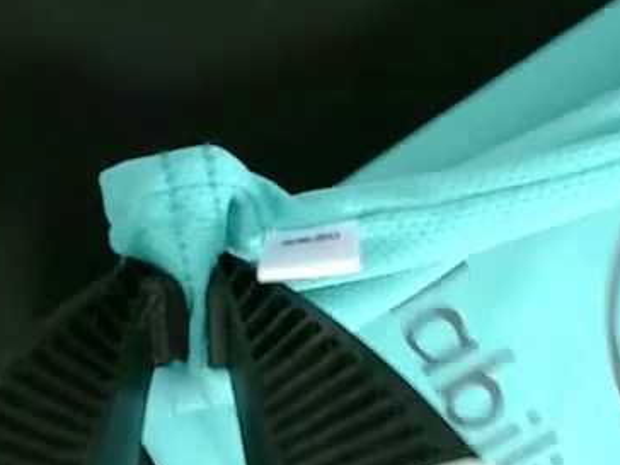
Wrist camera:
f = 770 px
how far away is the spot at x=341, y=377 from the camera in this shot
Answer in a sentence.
From where the picture was taken, the spot at x=341, y=377 is about 10.0 cm away.
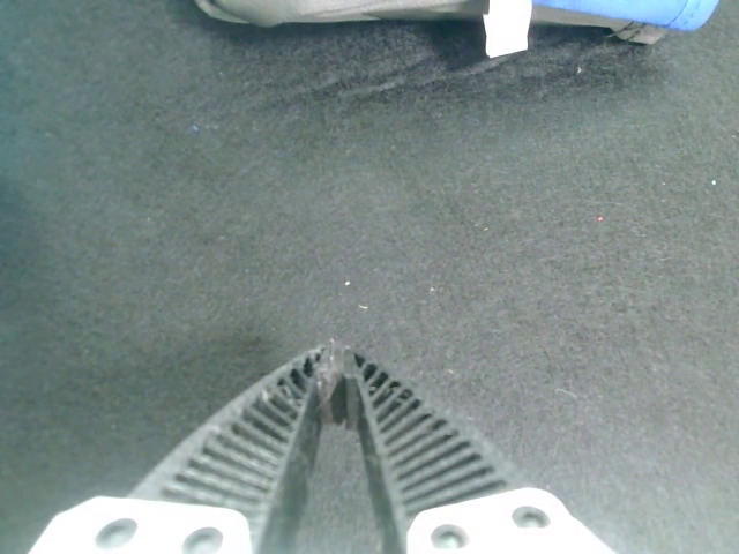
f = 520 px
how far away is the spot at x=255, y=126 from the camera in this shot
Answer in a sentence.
From where the picture was taken, the spot at x=255, y=126 is about 18.0 cm away.
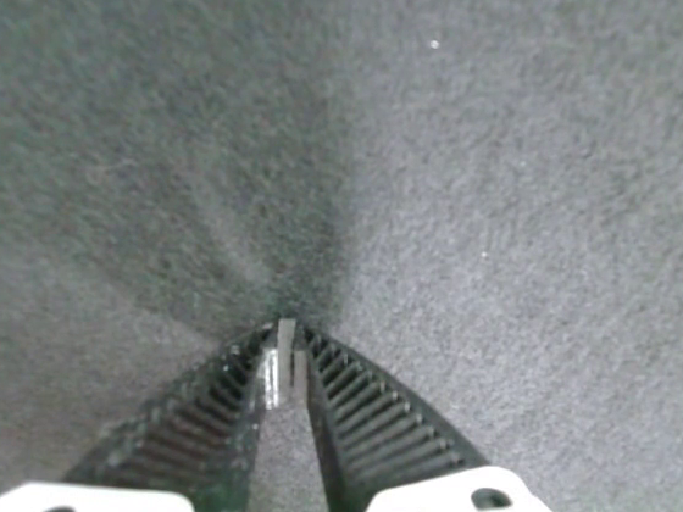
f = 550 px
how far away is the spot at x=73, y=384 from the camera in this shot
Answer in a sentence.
From where the picture was taken, the spot at x=73, y=384 is about 14.9 cm away.
